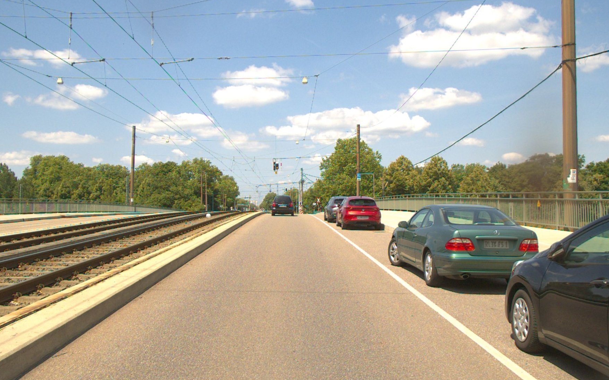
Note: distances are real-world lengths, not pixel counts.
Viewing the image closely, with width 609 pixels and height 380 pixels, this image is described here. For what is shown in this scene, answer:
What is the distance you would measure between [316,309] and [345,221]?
57.8 feet

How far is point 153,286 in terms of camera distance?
356 inches

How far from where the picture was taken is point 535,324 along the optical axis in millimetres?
5469

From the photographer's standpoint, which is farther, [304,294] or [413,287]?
[413,287]

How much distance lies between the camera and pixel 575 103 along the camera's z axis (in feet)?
61.8

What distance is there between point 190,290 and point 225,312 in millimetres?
1779

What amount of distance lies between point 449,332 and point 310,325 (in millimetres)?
1599

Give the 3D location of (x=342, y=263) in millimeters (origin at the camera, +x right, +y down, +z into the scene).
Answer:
(849, 1578, 12675)

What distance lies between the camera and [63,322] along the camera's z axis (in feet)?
18.5

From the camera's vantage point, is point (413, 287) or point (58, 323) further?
point (413, 287)

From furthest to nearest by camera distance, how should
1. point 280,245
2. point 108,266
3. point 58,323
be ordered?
point 280,245
point 108,266
point 58,323

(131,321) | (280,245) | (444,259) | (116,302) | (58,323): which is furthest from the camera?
(280,245)

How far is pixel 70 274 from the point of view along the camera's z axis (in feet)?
30.0

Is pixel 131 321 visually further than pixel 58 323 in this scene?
Yes

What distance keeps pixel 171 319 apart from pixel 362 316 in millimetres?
2383

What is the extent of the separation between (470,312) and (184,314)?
3.74 m

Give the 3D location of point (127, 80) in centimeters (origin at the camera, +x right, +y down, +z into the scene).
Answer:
(-1013, -600, 3220)

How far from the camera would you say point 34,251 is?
12.5 m

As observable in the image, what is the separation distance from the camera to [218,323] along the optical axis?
22.1 ft

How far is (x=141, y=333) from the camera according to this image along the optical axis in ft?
20.1

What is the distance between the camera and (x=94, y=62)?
19.0 meters

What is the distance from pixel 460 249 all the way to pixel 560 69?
13383mm

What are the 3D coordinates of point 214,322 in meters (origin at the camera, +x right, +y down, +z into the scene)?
(-1.08, 1.51, 6.69)
